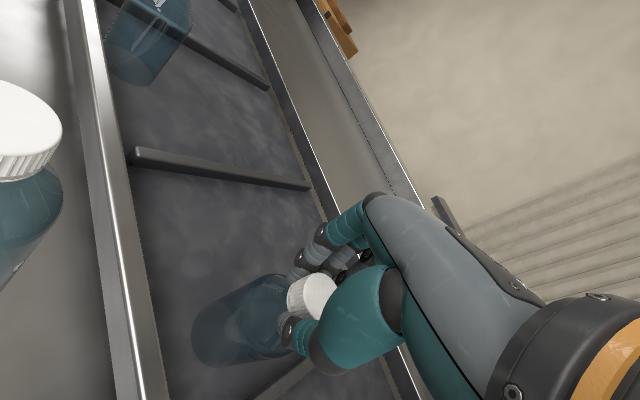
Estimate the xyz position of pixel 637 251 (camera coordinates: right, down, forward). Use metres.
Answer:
(2.365, 0.384, 2.007)

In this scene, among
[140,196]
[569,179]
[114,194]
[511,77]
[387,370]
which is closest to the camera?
[114,194]

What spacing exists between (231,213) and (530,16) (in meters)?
3.351

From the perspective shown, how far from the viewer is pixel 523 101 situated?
7.960 ft

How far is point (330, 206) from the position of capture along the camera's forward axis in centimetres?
53.9

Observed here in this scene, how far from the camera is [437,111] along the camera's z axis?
2.805m

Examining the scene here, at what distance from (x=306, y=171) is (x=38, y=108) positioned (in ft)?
1.734

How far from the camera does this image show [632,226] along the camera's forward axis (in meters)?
2.028

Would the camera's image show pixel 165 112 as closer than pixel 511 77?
Yes

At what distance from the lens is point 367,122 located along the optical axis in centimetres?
130.2

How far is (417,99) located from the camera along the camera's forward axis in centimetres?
292.0

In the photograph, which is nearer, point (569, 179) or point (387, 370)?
point (387, 370)

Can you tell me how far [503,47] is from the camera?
2.532 metres

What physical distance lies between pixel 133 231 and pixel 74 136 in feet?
0.449

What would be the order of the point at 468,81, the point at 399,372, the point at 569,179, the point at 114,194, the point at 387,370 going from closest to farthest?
the point at 114,194 → the point at 399,372 → the point at 387,370 → the point at 569,179 → the point at 468,81

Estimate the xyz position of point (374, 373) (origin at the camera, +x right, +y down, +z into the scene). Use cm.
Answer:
(8.8, 28.1, 43.7)

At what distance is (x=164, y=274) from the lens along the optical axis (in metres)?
0.252

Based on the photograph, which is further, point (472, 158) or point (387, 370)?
point (472, 158)

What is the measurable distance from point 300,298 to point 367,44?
3.716m

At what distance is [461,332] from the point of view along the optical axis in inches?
2.68

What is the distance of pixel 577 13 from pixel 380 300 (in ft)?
11.322

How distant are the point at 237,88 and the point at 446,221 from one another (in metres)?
1.885

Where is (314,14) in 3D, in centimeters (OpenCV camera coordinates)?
(-3.1, -104.0, 151.0)
